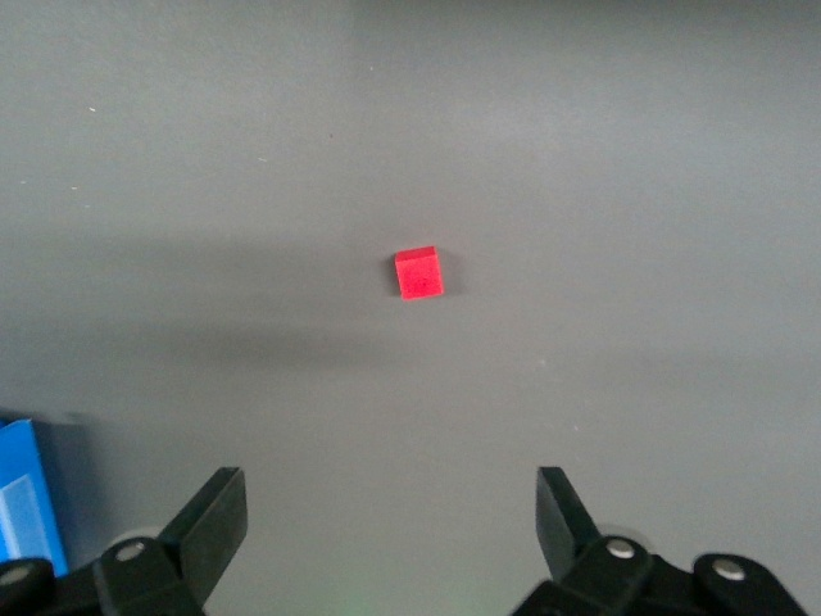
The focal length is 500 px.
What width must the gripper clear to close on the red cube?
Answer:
3.8 cm
